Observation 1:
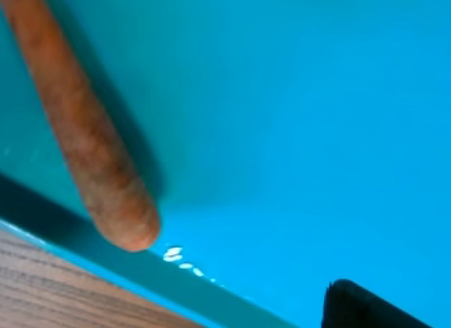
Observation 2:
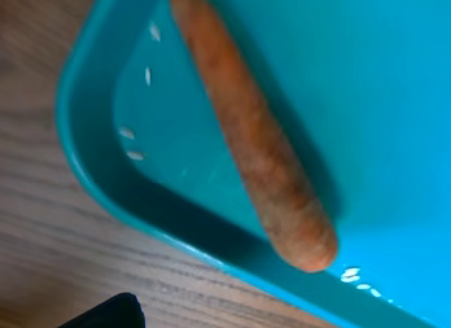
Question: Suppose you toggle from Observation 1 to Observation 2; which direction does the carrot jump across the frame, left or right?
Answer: right

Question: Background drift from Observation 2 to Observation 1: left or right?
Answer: left

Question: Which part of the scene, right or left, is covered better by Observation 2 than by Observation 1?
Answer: left

